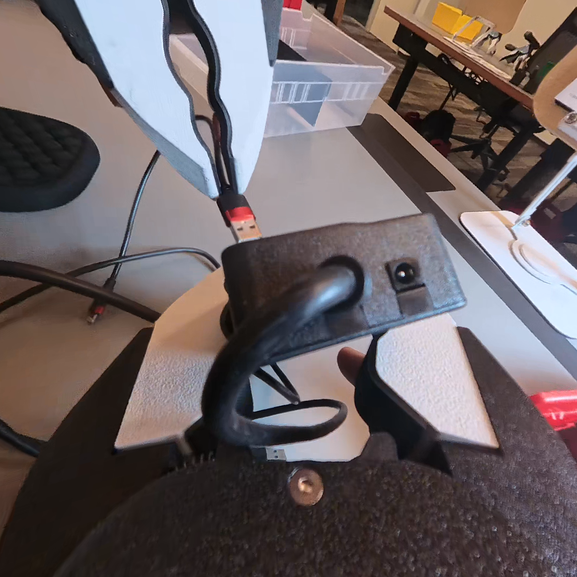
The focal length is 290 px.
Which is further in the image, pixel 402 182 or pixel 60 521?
pixel 402 182

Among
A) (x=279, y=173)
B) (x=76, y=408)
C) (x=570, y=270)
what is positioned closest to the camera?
(x=76, y=408)

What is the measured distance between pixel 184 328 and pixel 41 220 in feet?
0.810

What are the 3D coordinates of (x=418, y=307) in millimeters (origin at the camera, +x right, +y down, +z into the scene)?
(24, 3, 51)

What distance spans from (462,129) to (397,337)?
12.799ft

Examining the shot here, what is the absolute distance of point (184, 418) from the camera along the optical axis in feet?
0.218

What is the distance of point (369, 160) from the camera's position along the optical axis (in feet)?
1.534

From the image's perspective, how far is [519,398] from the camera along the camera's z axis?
0.214 feet

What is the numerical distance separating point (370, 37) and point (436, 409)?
6168mm

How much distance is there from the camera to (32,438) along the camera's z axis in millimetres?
168

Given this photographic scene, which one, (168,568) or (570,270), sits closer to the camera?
(168,568)

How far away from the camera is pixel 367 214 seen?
376mm

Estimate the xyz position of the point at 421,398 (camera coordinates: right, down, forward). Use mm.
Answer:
(32, 26, 67)

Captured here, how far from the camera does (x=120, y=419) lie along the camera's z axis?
6.7 cm

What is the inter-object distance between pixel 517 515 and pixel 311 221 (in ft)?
1.038

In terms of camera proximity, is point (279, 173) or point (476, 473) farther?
point (279, 173)

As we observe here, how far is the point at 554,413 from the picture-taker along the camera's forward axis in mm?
163

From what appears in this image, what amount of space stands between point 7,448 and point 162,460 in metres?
0.172

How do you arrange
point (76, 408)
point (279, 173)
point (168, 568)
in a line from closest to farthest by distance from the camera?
1. point (168, 568)
2. point (76, 408)
3. point (279, 173)

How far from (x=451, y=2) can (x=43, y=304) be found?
5883mm

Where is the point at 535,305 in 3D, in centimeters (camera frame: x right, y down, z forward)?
(32.0, 2.0, 34.7)

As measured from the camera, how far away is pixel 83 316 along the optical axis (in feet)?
0.707

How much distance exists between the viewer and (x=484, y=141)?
2258 millimetres
